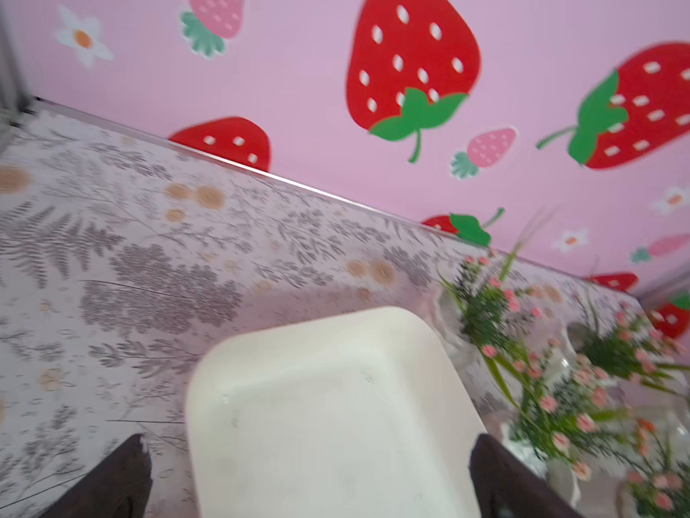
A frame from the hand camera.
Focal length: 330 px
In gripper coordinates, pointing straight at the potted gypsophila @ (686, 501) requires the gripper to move down.
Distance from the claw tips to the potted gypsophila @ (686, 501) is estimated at 398 millimeters.
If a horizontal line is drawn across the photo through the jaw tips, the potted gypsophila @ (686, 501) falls below it.
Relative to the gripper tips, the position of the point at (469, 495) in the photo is lower.
